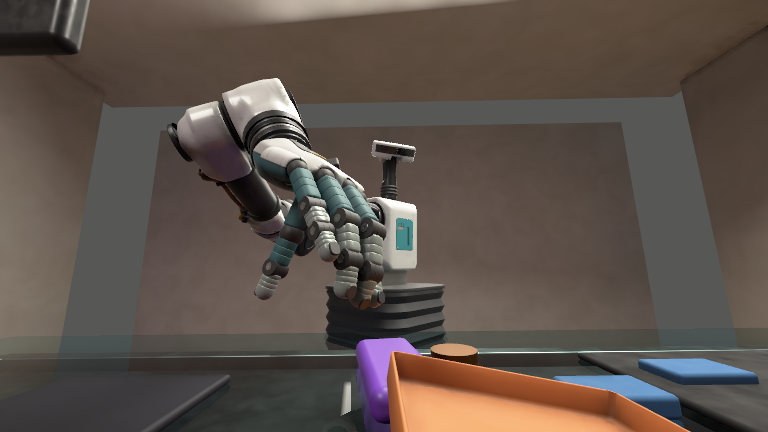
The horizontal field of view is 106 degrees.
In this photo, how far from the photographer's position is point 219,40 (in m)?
2.585

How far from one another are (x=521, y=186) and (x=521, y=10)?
7.410ft

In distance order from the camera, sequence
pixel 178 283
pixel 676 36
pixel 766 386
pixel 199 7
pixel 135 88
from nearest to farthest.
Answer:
pixel 766 386
pixel 199 7
pixel 676 36
pixel 135 88
pixel 178 283

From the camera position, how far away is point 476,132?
4.187 metres

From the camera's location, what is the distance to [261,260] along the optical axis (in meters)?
3.890

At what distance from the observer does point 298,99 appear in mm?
3492

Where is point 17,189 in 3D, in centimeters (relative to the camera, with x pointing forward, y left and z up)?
(251.2, 317.4, 22.9)

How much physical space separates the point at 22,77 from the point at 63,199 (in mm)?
1103

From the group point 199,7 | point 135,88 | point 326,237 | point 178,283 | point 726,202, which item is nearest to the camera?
point 326,237

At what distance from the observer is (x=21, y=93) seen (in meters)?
2.550

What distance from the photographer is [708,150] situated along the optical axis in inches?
117.02

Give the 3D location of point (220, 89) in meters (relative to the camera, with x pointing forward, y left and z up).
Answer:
(3.280, 1.849, 1.430)

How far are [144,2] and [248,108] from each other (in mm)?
2967

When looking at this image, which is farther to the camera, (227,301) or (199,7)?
(227,301)

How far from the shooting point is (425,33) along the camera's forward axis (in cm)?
254.0

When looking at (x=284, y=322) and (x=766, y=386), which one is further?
(x=284, y=322)

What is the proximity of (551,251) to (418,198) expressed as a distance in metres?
1.901

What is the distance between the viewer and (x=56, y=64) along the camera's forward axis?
2.825 m

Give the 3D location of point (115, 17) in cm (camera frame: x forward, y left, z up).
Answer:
(233.8, 216.4, 160.0)

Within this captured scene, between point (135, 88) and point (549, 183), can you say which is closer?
point (135, 88)

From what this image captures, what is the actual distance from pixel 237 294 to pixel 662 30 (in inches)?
207.37

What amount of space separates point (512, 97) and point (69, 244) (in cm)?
505.7

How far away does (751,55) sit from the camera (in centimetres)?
261.2
